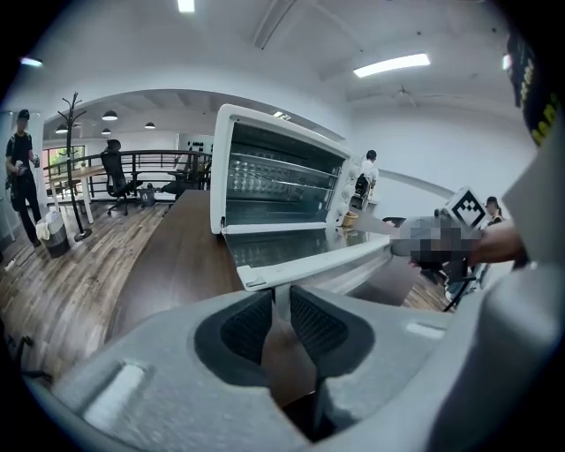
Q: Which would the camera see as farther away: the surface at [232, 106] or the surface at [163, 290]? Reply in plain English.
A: Seen from the camera, of the surface at [232, 106] and the surface at [163, 290] the further one is the surface at [232, 106].
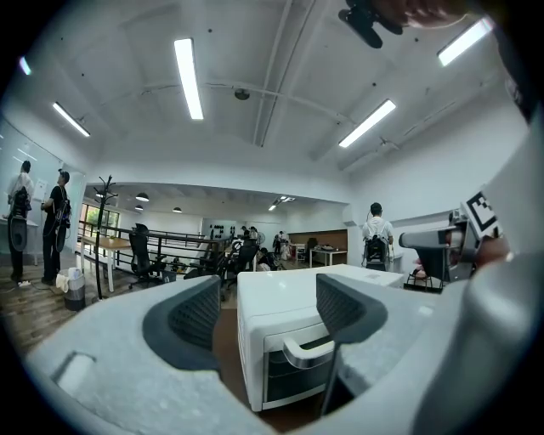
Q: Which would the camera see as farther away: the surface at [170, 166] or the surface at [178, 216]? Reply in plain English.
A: Seen from the camera, of the surface at [170, 166] and the surface at [178, 216] the further one is the surface at [178, 216].
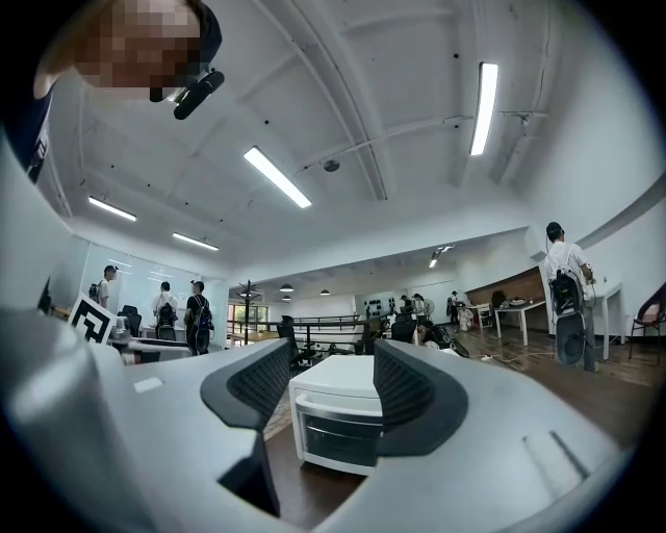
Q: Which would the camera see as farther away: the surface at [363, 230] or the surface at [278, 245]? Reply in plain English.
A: Seen from the camera, of the surface at [363, 230] and the surface at [278, 245] the further one is the surface at [278, 245].
